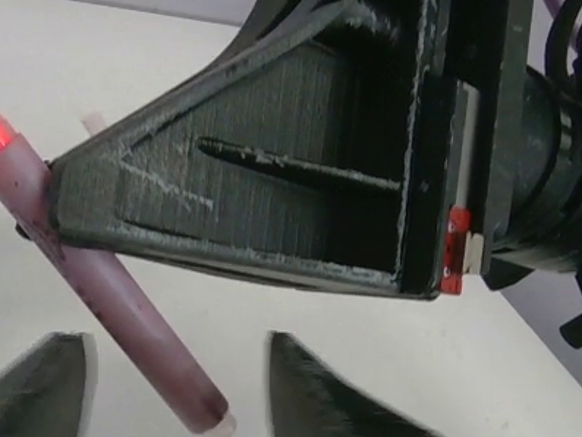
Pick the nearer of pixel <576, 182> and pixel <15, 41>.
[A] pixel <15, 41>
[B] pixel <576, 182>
[B]
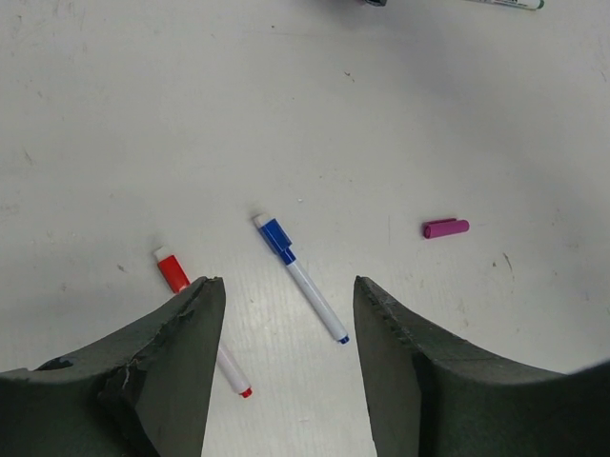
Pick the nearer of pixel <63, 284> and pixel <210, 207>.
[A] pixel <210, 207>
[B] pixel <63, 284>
[B]
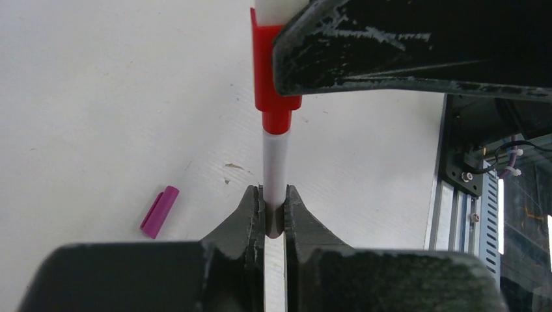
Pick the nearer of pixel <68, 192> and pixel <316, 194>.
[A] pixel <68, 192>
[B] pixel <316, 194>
[A]
